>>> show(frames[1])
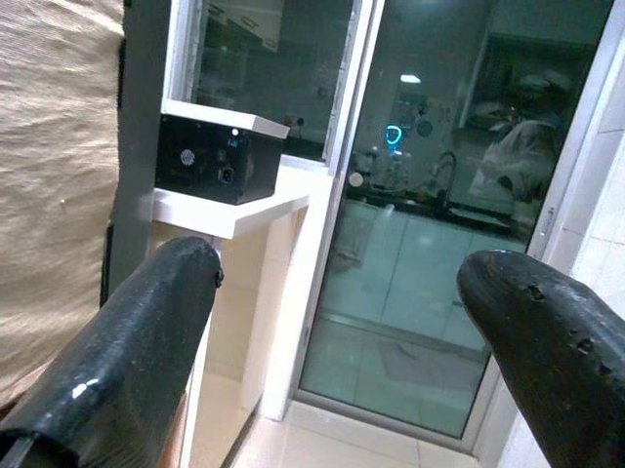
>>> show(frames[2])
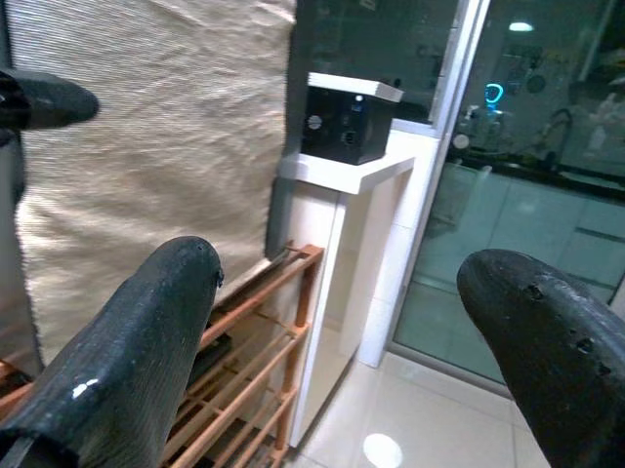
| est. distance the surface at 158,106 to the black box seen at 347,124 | 49.0 cm |
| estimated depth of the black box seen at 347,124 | 75.8 cm |
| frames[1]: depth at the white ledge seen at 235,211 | 67.1 cm |
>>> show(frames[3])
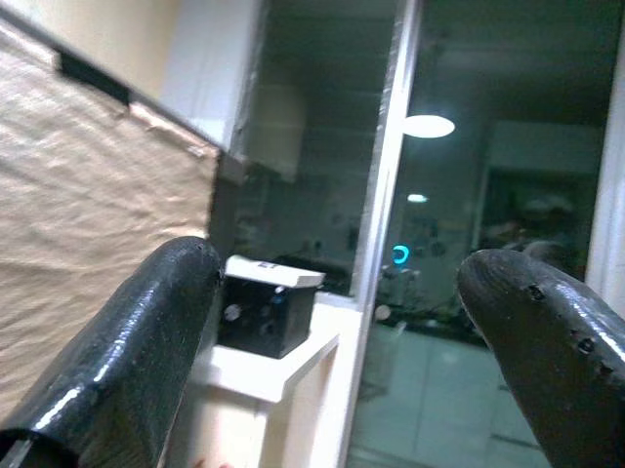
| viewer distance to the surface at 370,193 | 107.0 cm |
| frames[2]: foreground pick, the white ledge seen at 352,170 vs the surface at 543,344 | The surface at 543,344 |
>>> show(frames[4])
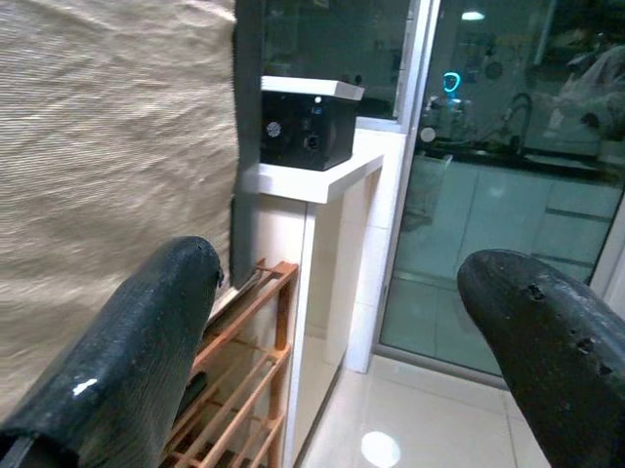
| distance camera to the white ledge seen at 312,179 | 66.9 cm |
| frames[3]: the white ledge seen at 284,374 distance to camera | 65.7 cm |
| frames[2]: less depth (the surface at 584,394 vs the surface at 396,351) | The surface at 584,394 |
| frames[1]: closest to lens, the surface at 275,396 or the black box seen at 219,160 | The black box seen at 219,160 |
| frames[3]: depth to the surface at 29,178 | 23.3 cm |
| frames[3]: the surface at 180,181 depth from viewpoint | 38.1 cm |
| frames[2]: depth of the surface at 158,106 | 31.8 cm |
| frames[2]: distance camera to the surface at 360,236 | 86.4 cm |
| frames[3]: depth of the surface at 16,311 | 23.5 cm |
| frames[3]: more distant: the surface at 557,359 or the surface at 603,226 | The surface at 603,226 |
